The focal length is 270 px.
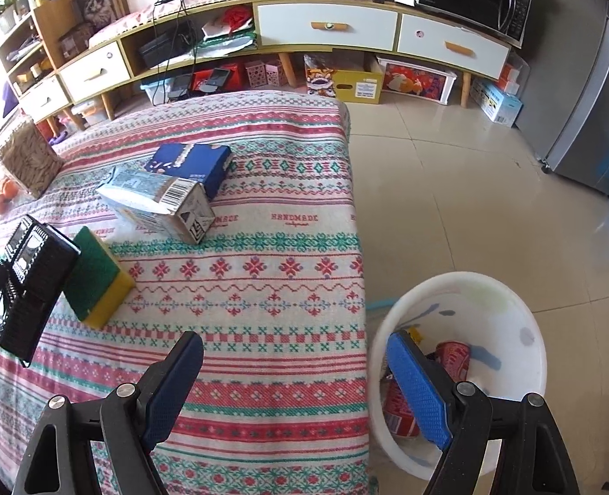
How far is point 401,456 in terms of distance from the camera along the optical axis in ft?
0.475

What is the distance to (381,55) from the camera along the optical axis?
2.696 ft

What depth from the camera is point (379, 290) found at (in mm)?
532

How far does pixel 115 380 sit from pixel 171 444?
0.070m

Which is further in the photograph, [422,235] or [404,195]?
[404,195]

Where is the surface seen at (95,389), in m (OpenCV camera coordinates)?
(-0.173, 0.115, 0.151)

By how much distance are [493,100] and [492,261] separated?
33.30 inches

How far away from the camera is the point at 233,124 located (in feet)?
1.000

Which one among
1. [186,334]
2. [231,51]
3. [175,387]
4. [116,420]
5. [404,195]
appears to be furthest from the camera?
[231,51]

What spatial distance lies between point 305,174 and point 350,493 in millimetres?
280

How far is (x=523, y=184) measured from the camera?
0.712 meters

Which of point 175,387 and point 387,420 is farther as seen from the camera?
point 387,420

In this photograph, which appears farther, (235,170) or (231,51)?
(231,51)

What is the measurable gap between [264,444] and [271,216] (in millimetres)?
180

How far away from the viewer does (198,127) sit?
0.308 m

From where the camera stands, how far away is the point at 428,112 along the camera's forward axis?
884 millimetres

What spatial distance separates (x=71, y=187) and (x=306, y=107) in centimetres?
34.8

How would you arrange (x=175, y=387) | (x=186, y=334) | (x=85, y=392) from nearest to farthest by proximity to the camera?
(x=175, y=387)
(x=186, y=334)
(x=85, y=392)

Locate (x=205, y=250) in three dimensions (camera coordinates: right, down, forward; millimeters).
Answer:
(-83, 2, 217)

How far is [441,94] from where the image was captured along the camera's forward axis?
2.960ft

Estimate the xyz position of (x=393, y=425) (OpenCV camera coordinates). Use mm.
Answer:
(92, 180, 223)

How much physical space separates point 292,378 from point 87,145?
1.484 ft

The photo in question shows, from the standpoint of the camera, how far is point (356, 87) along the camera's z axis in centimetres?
83.4
